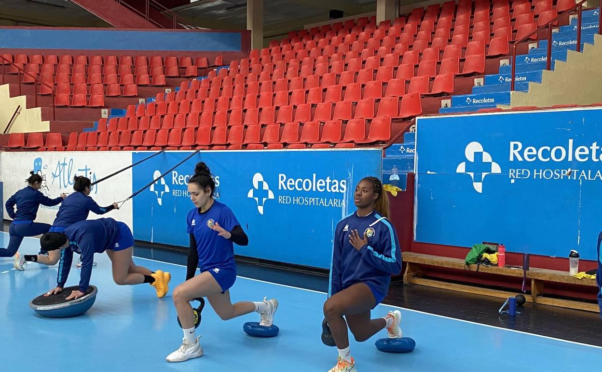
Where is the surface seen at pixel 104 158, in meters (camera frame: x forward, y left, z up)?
(13.15, 4.29, 0.59)

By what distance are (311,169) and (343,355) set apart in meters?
4.86

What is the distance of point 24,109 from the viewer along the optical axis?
19.3 m

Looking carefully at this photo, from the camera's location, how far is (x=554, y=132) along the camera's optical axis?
7.27 metres

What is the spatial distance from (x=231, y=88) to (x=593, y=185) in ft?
35.7

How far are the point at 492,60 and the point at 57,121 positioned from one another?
1326 centimetres

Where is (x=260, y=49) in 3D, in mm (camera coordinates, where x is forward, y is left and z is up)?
(20781, 1388, 4712)

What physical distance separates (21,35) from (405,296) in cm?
1906

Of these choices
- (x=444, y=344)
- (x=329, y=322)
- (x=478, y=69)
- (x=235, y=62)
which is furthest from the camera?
(x=235, y=62)

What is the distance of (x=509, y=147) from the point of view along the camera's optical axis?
766cm

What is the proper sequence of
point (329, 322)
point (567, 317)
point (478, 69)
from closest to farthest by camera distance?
point (329, 322) < point (567, 317) < point (478, 69)

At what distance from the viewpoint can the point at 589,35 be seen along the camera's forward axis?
11094mm

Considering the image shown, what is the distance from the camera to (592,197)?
23.0 feet

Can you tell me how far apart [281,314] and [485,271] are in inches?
106

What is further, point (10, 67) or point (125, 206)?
point (10, 67)

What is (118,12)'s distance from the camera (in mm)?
22094

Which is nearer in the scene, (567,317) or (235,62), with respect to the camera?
(567,317)

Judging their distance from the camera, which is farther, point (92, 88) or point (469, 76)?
point (92, 88)

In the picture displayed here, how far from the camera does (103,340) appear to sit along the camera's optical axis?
18.5ft

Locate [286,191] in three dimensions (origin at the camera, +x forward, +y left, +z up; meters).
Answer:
(9.56, 0.23, -0.09)

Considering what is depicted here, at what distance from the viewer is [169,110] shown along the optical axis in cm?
1636

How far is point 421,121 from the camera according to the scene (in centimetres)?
857

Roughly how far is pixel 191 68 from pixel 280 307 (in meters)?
14.9
